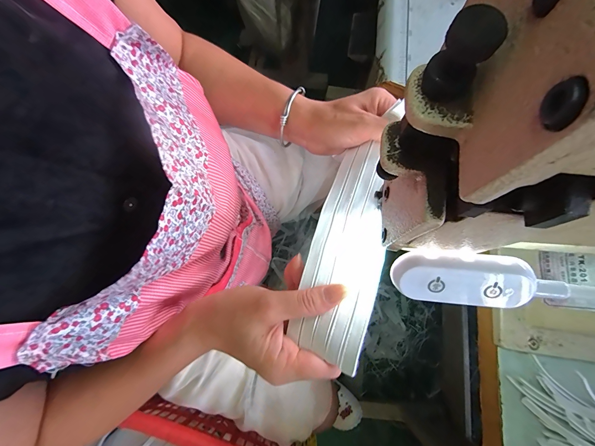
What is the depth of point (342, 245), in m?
0.245
